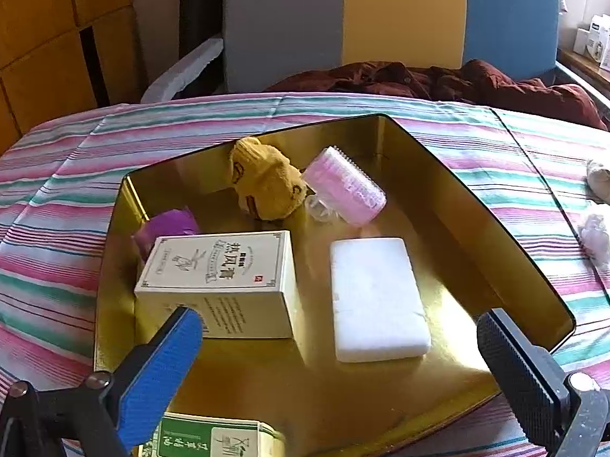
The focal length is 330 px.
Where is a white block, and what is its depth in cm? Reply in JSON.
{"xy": [374, 298], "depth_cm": 21.0}
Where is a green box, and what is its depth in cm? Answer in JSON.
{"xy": [212, 449], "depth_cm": 12.5}
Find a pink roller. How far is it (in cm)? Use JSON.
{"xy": [345, 186], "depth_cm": 25.6}
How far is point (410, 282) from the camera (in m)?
0.22
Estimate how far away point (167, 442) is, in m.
0.12
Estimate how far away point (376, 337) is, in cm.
18.6
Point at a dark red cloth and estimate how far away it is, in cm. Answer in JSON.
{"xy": [447, 78], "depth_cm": 80.6}
